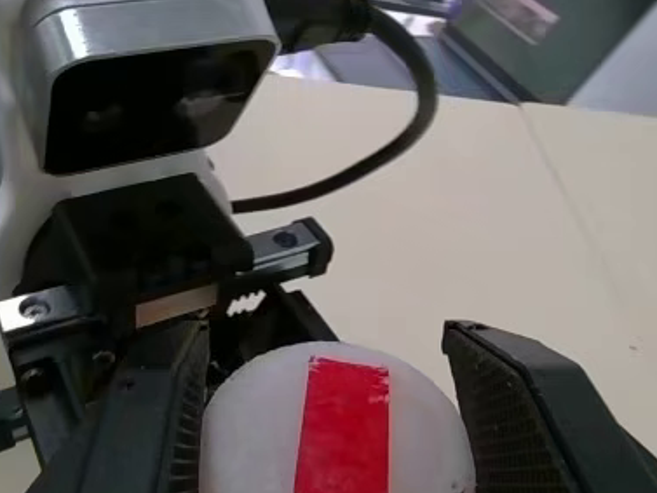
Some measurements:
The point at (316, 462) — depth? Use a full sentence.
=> The distance from the camera to the point at (316, 462) is 8.5 centimetres.
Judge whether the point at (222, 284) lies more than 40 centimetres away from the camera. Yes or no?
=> No.
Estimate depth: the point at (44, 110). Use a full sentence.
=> From the lens, the point at (44, 110) is about 11.1 centimetres away.
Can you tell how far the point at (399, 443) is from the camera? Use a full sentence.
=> As far as I can tell, the point at (399, 443) is 8.9 centimetres from the camera.
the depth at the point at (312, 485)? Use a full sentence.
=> Measured from the camera, the point at (312, 485) is 8.3 centimetres away.
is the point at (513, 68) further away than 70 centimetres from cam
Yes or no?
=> Yes.
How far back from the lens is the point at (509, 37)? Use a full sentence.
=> The range from the camera to the point at (509, 37) is 97.9 centimetres.
